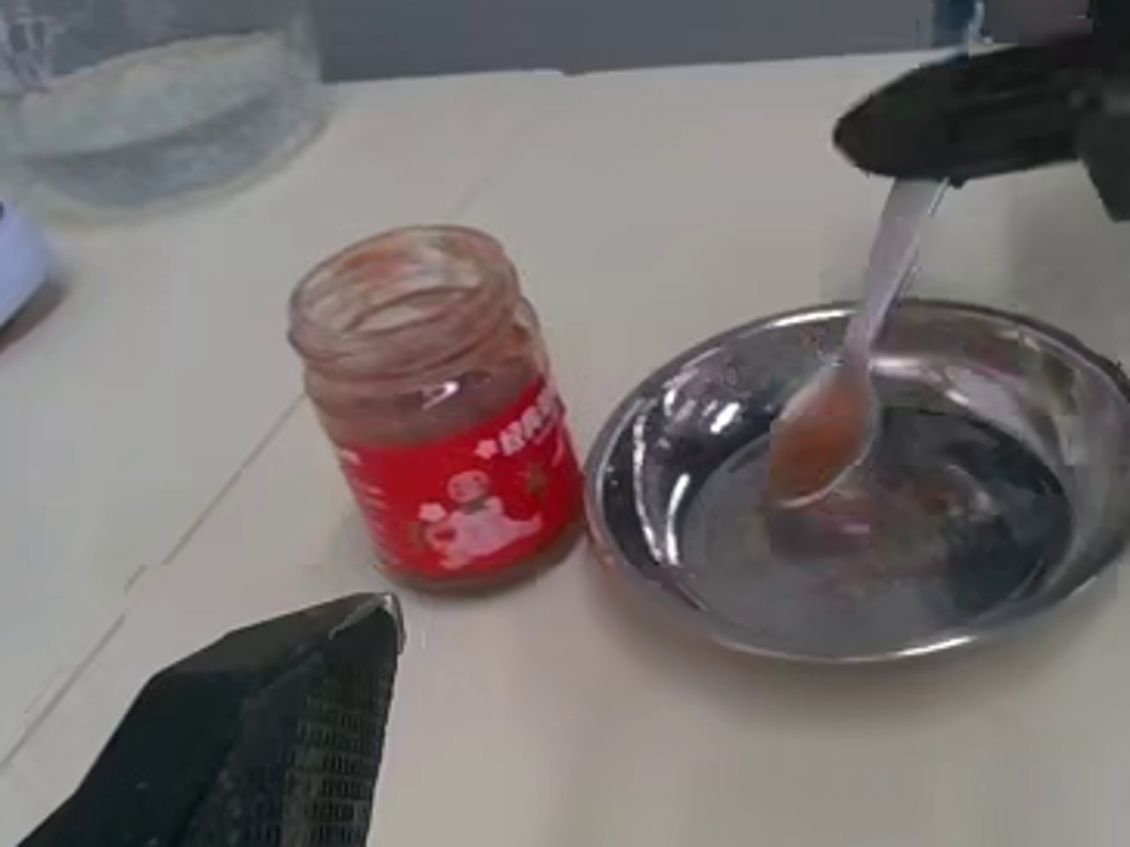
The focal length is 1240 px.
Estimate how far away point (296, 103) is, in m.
0.594
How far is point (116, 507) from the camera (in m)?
0.382
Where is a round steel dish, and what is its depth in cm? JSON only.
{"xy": [1007, 485], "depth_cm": 30.8}
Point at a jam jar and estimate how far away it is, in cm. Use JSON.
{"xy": [420, 345], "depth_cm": 27.3}
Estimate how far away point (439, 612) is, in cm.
31.8
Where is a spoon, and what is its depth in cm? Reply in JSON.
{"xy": [827, 423], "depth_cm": 33.0}
